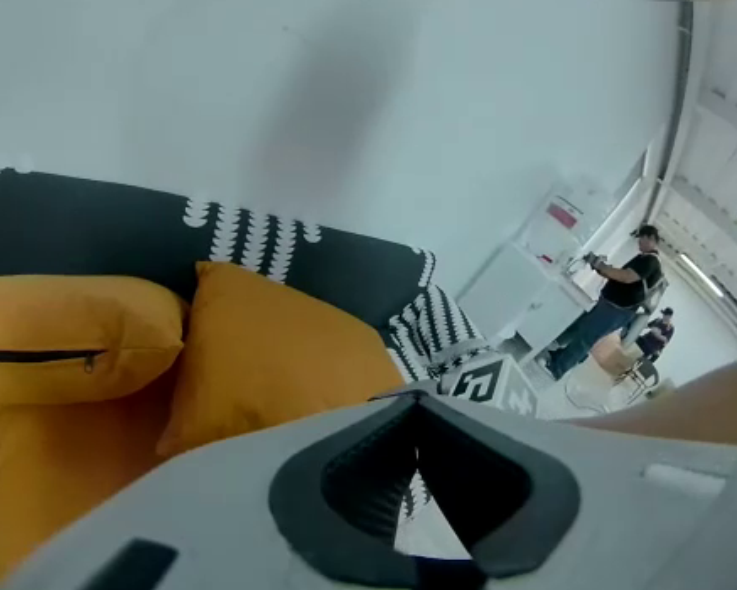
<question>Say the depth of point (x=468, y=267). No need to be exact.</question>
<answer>Approximately 1.16 m.</answer>
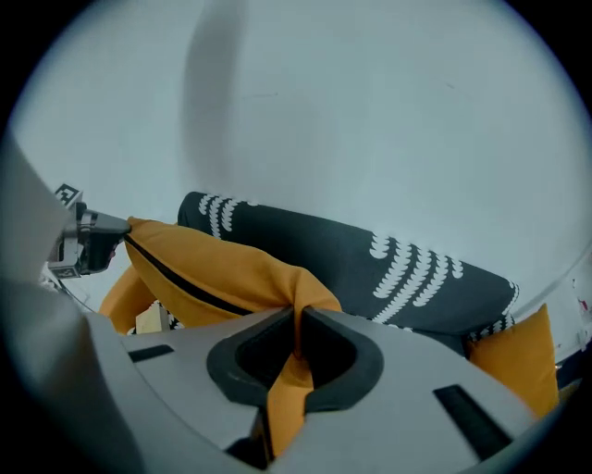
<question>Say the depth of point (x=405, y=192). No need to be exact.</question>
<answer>Approximately 0.26 m.</answer>
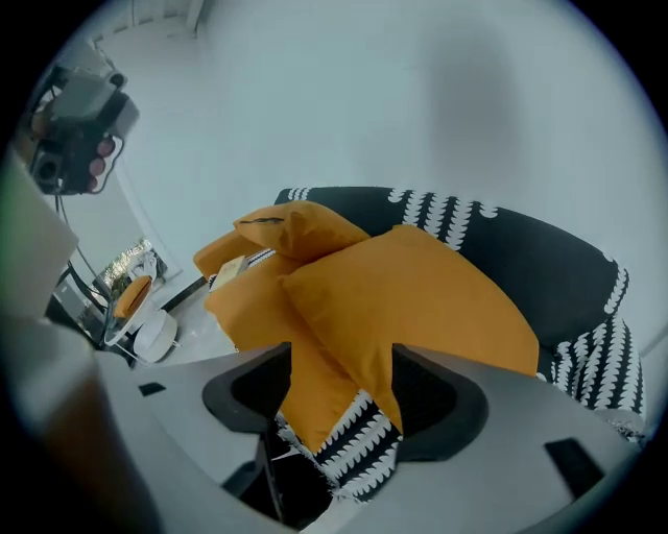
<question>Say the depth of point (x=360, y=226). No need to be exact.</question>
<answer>Approximately 0.56 m.</answer>
